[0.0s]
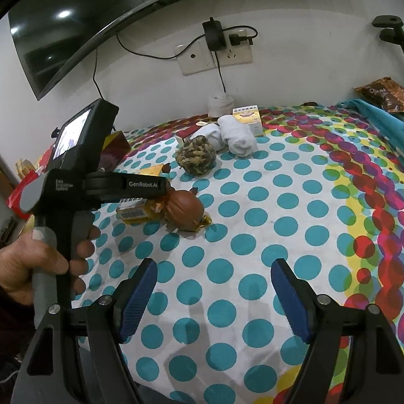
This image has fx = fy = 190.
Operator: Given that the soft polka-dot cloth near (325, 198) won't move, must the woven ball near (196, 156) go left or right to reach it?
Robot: right
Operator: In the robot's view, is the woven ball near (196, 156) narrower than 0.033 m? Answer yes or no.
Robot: no
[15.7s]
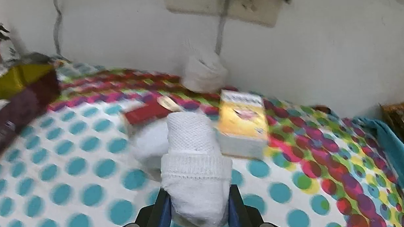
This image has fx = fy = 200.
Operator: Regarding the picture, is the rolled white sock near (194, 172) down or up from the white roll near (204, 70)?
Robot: down
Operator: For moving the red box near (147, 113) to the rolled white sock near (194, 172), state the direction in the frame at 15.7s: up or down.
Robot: down
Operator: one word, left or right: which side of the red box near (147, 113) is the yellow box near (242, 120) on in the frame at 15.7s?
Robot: right
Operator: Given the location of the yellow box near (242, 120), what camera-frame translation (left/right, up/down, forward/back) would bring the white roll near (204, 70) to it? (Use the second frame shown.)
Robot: right 0.038 m, down 0.076 m and back 0.062 m
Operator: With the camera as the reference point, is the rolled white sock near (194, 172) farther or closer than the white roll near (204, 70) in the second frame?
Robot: closer
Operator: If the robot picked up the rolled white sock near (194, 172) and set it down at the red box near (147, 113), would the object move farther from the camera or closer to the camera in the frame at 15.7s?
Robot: farther
